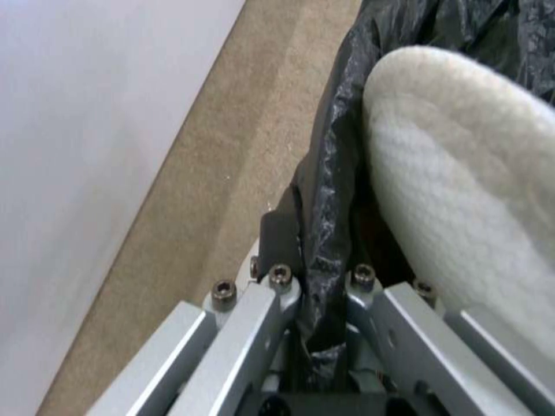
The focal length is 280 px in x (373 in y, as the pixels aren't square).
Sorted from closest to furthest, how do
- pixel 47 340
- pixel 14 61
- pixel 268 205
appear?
pixel 14 61, pixel 47 340, pixel 268 205

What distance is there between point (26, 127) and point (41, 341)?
0.215 m

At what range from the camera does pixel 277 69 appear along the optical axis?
2.146ft

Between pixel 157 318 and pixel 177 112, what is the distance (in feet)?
0.903

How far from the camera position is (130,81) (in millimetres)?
386

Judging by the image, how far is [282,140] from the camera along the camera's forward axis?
0.589m

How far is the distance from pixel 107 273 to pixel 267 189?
0.290 metres

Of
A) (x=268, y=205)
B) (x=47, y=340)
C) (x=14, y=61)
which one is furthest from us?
(x=268, y=205)

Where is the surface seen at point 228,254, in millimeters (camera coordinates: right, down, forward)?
(-82, 63, 495)

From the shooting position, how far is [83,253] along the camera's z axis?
390 millimetres

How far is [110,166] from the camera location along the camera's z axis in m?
0.395

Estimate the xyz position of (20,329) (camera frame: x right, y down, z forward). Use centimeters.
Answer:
(-29.6, 10.7, 32.8)

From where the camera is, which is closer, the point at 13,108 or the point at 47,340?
the point at 13,108

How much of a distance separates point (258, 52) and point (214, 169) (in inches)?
10.16

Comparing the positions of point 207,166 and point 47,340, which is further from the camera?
point 207,166

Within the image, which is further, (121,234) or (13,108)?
(121,234)

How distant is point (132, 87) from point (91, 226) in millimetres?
155

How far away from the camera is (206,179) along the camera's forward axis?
0.539m

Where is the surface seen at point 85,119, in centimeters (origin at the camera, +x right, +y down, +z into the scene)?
(-22.3, -7.7, 33.2)

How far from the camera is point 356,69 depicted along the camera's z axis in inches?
4.96

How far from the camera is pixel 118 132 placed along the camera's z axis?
0.392 metres

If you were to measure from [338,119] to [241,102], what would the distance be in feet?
1.706

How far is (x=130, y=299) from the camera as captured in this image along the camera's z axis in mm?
451
